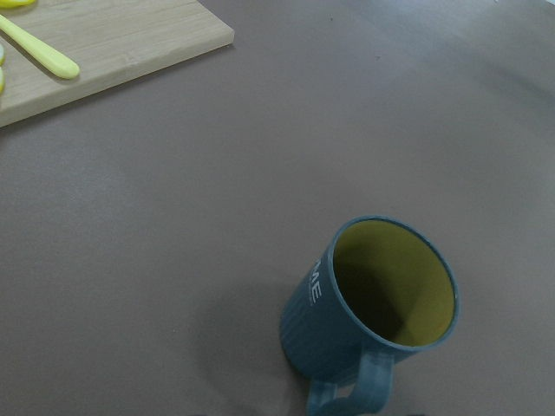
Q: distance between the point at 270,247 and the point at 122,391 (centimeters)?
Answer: Looks like 15 cm.
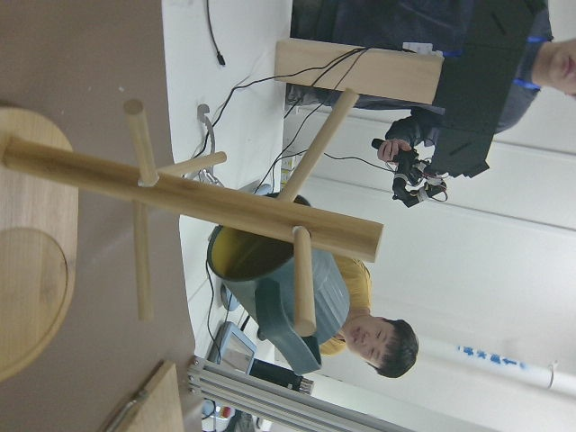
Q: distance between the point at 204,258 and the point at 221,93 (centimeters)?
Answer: Looks like 36 cm.
